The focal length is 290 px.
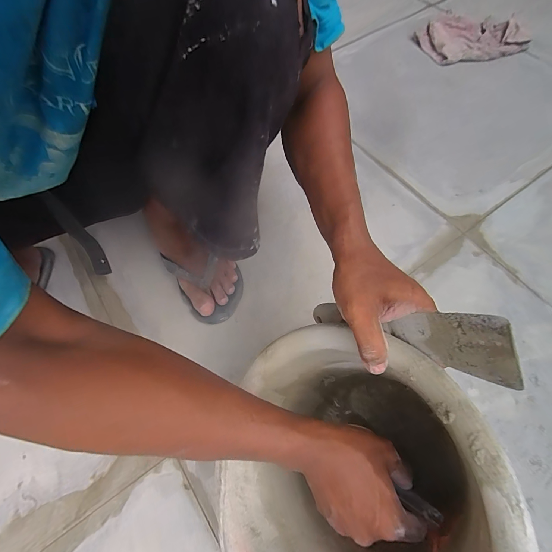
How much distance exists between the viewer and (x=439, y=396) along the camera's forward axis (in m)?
0.204

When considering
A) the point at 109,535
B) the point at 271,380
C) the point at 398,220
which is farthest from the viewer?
the point at 398,220

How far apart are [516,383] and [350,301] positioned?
0.359ft

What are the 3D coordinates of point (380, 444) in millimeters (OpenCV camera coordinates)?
(95, 152, 264)

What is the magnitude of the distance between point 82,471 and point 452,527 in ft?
1.419

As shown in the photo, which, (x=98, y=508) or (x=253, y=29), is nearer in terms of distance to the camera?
(x=253, y=29)

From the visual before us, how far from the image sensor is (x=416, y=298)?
0.221m

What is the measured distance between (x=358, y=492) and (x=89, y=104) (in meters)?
0.356

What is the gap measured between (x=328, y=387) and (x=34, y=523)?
0.401 meters

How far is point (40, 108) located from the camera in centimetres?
21.2

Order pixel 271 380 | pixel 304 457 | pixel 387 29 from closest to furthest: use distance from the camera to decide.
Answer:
pixel 304 457 < pixel 271 380 < pixel 387 29

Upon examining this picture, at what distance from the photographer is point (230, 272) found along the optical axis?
19.01 inches

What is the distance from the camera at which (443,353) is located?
20.8 cm

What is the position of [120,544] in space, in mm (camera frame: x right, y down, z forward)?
(-188, 323, 349)

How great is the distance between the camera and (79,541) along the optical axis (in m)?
0.350

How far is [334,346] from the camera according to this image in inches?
10.60

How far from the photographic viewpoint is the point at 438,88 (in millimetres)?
711

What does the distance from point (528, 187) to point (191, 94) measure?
2.286ft

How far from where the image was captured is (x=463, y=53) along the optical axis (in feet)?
2.393

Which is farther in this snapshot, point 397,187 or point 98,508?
point 397,187

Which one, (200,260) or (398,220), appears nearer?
(200,260)

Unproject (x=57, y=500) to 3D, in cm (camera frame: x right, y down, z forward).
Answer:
(-27.8, 28.5, 36.7)

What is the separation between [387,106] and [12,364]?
77.5 cm
